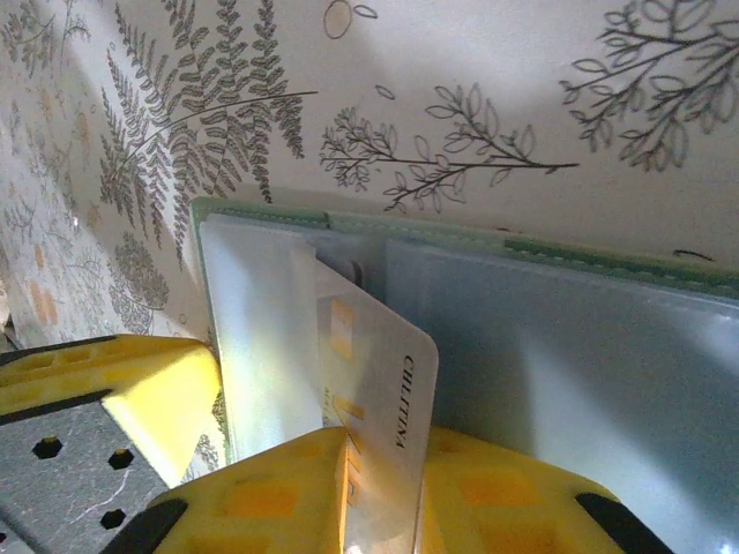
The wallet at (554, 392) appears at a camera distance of 78 mm.
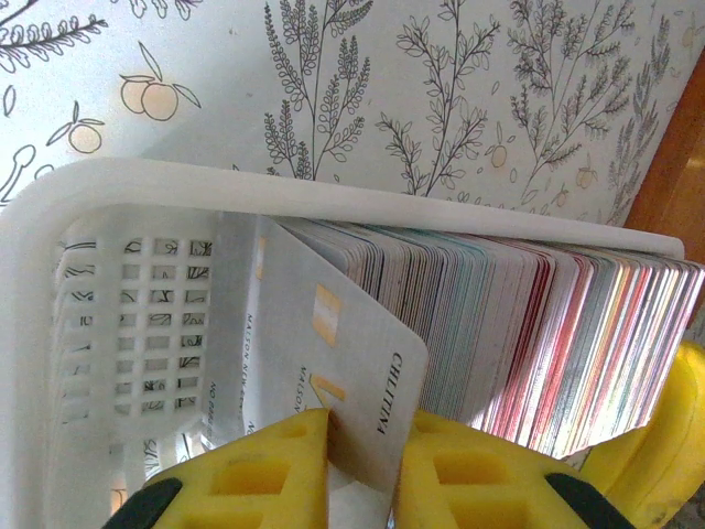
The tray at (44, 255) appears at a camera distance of 73 mm.
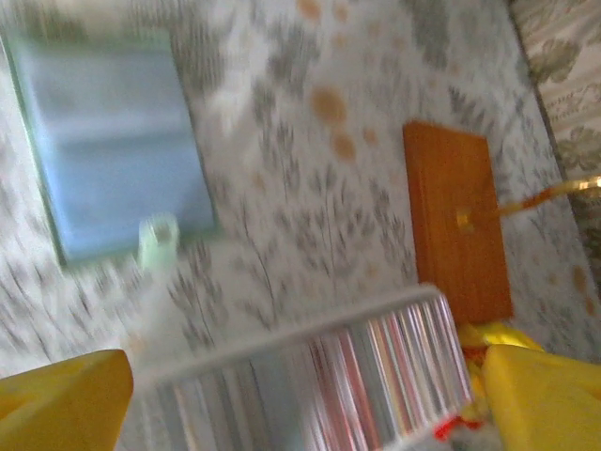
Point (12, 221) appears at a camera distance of 217 mm.
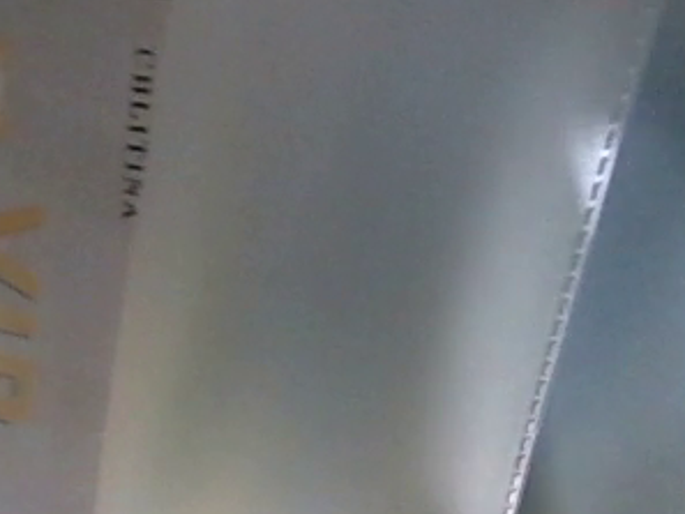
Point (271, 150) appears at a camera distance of 86 mm.
